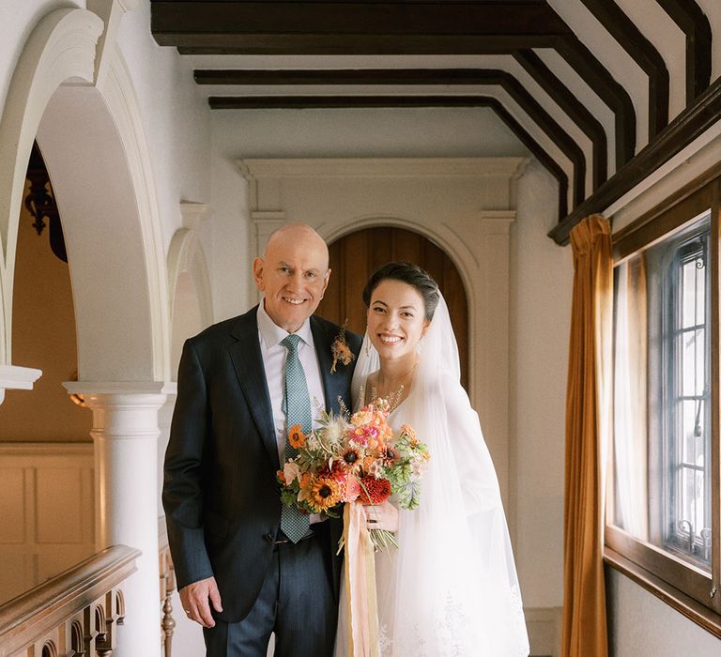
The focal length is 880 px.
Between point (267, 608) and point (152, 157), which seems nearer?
point (267, 608)

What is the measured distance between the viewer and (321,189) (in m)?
5.90

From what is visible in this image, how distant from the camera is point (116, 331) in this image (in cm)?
376

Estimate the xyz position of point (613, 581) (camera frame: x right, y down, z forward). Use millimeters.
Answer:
(1265, 1265, 4422)

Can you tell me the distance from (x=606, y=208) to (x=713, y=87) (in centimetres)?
169

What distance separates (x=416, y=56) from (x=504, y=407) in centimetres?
232

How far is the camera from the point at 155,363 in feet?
12.4

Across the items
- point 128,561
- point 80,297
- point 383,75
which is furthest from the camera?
point 383,75

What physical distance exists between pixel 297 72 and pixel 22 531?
11.4 ft

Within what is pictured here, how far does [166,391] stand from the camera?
150 inches

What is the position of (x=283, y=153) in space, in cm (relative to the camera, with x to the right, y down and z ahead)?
(-51, -117, 593)

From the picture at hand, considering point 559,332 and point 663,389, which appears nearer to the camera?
point 663,389

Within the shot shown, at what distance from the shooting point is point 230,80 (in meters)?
5.20

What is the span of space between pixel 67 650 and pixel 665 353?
2.74 metres

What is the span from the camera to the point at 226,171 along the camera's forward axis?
592 cm

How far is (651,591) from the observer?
12.3ft

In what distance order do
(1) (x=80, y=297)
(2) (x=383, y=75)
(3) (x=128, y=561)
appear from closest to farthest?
(3) (x=128, y=561), (1) (x=80, y=297), (2) (x=383, y=75)

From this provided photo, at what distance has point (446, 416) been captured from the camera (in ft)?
8.86

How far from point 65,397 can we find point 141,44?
2907 millimetres

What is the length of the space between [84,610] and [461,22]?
2986mm

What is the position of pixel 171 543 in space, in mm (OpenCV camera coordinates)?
(-535, 609, 2500)

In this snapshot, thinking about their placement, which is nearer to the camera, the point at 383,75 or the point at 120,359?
the point at 120,359

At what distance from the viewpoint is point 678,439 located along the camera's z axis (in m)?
3.80
